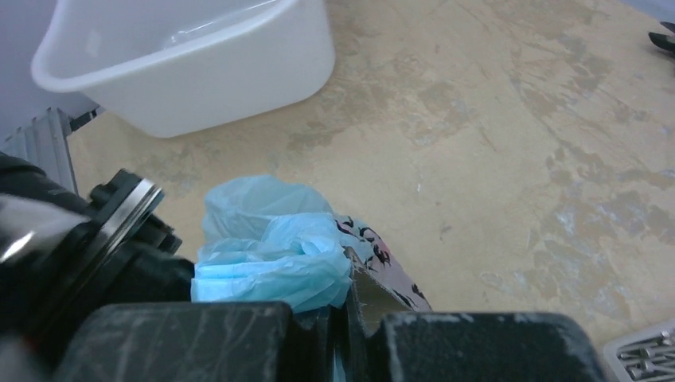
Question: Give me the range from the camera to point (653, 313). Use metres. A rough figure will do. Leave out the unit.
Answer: 0.27

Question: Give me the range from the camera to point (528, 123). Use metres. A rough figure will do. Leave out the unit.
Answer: 0.36

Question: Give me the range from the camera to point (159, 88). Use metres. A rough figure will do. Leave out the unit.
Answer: 0.37

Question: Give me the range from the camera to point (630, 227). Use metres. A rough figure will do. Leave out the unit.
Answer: 0.30

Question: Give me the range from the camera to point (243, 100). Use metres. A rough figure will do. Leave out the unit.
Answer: 0.42

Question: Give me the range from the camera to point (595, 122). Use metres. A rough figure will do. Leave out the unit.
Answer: 0.35

